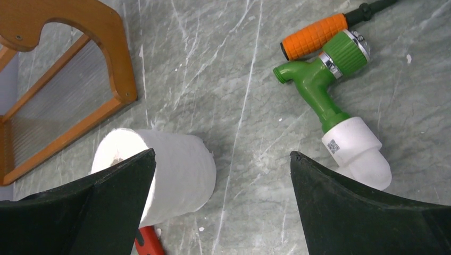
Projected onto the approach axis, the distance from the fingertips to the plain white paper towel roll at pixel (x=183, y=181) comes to 1.1 in.
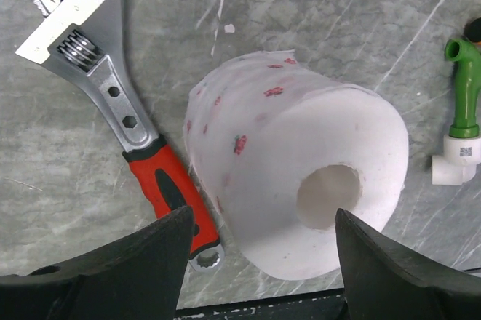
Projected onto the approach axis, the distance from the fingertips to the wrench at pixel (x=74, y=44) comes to 3.3 in.
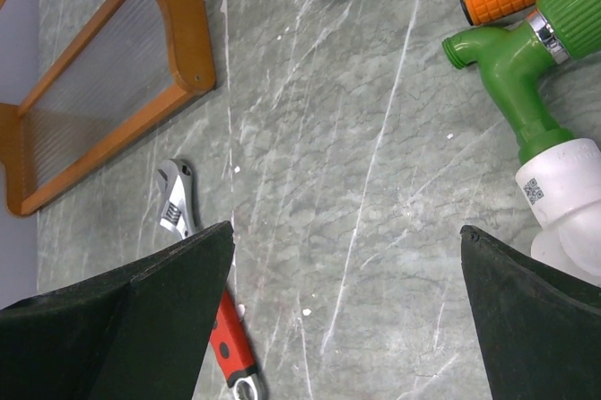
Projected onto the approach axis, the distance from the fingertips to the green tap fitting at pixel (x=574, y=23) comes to 3.4 in.
